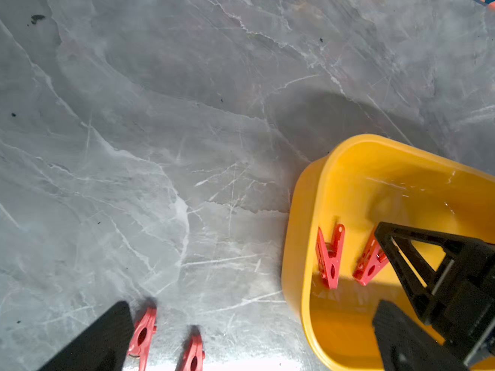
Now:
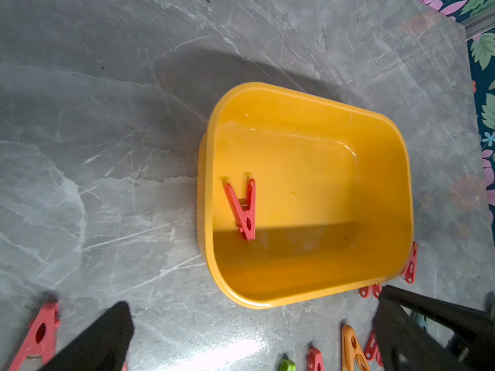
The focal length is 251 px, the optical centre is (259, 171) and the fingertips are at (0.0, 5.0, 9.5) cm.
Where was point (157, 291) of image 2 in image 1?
[236, 318]
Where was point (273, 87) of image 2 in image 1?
[386, 140]
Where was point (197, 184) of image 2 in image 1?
[288, 221]
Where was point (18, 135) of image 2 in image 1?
[149, 154]
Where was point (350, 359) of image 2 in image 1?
out of view
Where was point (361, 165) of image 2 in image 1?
[462, 227]
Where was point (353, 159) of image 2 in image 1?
[453, 219]
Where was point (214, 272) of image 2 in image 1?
[306, 317]
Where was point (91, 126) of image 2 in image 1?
[205, 152]
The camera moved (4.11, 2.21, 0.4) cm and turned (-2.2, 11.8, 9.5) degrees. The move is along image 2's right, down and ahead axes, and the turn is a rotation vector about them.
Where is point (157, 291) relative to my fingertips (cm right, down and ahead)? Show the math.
Match in image 1: (236, 318)
Lens distortion: small
Without the rotation = (236, 318) rotated by (2.2, -11.8, -9.5) degrees = (208, 316)
Parallax in x = 208 - 157 = 51 px
Pixels from centre = 208 - 259 = -51 px
Depth = (focal length * move right - pixels from centre * move ahead) / parallax = (251 * 4.11 - (-51) * 0.4) / 51 = (1031.61 - (-20.4)) / 51 = 1052.01 / 51 = 20.6 cm
Right of the camera: about -8.3 cm
Down from the camera: about 9.2 cm
From the fingertips = (right, down, depth) - fingertips = (-8.3, 9.2, 20.6) - (0.0, 5.0, 9.5) = (-8.3, 4.2, 11.1) cm
If I closed now, would that point be between the fingertips? no
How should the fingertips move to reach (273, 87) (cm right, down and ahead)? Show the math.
Match in image 1: (386, 140)
Lens distortion: small
Without the rotation = (386, 140) rotated by (2.2, -11.8, -9.5) degrees = (320, 118)
Parallax in x = 320 - 273 = 47 px
Pixels from centre = 320 - 259 = 61 px
Depth = (focal length * move right - pixels from centre * move ahead) / parallax = (251 * 4.11 - 61 * 0.4) / 47 = (1031.61 - 24.4) / 47 = 1007.21 / 47 = 21.4 cm
Right of the camera: about 1.2 cm
Down from the camera: about -6.8 cm
From the fingertips = (right, down, depth) - fingertips = (1.2, -6.8, 21.4) - (0.0, 5.0, 9.5) = (1.2, -11.8, 11.9) cm
If I closed now, would that point be between the fingertips? no
